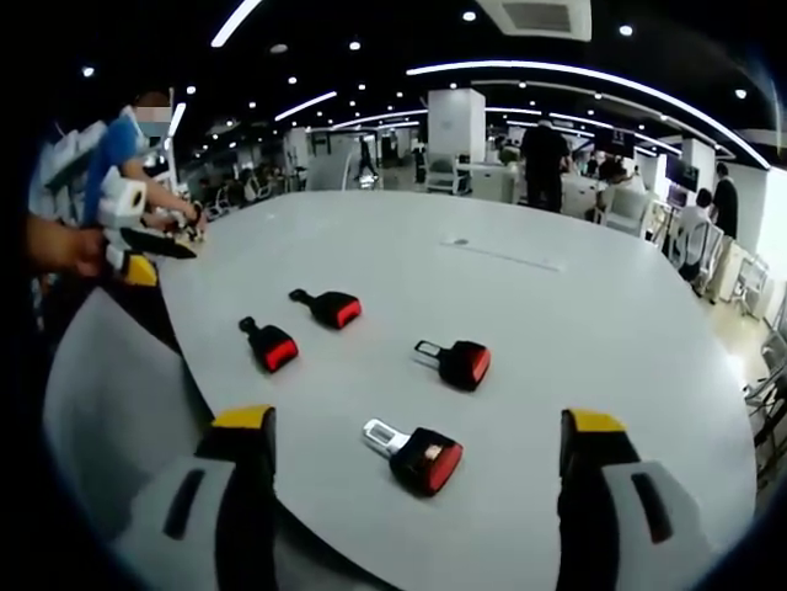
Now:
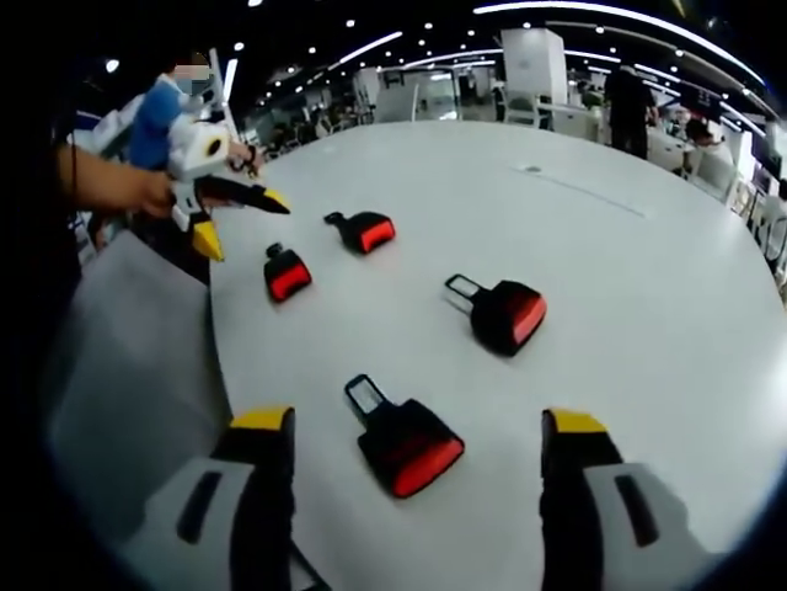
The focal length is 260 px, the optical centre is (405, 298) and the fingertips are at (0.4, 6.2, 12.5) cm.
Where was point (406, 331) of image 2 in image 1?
[392, 386]
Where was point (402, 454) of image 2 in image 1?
[426, 460]
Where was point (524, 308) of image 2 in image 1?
[477, 357]
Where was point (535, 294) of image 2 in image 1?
[482, 348]
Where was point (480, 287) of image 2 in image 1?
[440, 348]
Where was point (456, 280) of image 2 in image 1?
[422, 344]
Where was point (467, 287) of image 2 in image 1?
[431, 349]
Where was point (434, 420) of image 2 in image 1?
[440, 436]
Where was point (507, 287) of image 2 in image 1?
[461, 345]
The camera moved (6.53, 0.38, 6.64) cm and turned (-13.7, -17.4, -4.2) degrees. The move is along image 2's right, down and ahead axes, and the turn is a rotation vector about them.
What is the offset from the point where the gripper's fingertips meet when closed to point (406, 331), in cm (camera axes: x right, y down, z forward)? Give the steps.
In image 1: (392, 386)
Lens distortion: small
Without the rotation = (392, 386) rotated by (13.7, 17.4, 4.2) degrees = (467, 324)
Parallax in x = 467 - 406 = 61 px
Pixels from centre = 467 - 405 = 62 px
Depth = (focal length * move right - pixels from centre * move ahead) / parallax = (260 * 6.53 - 62 * 6.64) / 61 = (1697.8 - 411.68) / 61 = 1286.12 / 61 = 21.1 cm
Right of the camera = (x - centre x) * depth / focal length = (406 - 405) * 21.1 / 260 = 0.1 cm
Down from the camera = (y - centre y) * depth / focal length = (331 - 298) * 21.1 / 260 = 2.7 cm
Offset = (right, down, depth) - fingertips = (0.1, 2.7, 21.1) - (0.4, 6.2, 12.5) = (-0.3, -3.5, 8.6) cm
Between the fingers? no
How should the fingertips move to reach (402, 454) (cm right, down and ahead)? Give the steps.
In image 1: (426, 460)
Lens distortion: large, but it mostly cancels out here
Without the rotation = (426, 460) rotated by (13.7, 17.4, 4.2) degrees = (494, 394)
Parallax in x = 494 - 402 = 92 px
Pixels from centre = 494 - 405 = 89 px
Depth = (focal length * move right - pixels from centre * move ahead) / parallax = (260 * 6.53 - 89 * 6.64) / 92 = (1697.8 - 590.96) / 92 = 1106.84 / 92 = 12.0 cm
Right of the camera ~ -0.2 cm
Down from the camera ~ 8.3 cm
Offset = (right, down, depth) - fingertips = (-0.2, 8.3, 12.0) - (0.4, 6.2, 12.5) = (-0.6, 2.1, -0.5) cm
Between the fingers? no
